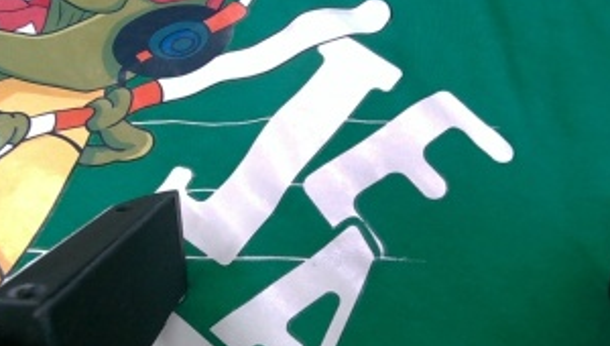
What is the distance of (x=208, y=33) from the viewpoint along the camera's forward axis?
0.130 metres

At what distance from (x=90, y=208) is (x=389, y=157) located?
0.066m

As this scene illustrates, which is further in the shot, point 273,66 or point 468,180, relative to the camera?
point 273,66

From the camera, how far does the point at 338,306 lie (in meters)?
0.090

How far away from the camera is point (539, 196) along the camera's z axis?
0.096 m

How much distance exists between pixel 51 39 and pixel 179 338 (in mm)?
97

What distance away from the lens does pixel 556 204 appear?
0.312 ft

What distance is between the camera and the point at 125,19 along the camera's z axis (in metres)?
0.135

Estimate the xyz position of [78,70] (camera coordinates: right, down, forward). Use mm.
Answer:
(-61, -28, 128)

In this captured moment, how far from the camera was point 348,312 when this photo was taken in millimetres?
89

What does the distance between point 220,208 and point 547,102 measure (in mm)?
88

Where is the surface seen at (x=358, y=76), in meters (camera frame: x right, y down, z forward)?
(0.015, -0.026, 0.119)

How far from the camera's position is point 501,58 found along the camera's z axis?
11.8 cm

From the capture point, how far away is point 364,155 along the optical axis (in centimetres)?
10.8

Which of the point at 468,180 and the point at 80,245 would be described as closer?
the point at 80,245

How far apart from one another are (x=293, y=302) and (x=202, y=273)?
1.9 cm

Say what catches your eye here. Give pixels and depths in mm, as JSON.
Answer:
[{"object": "lettering", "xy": [330, 133], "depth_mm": 112}]

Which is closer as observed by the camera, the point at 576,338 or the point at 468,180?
the point at 576,338
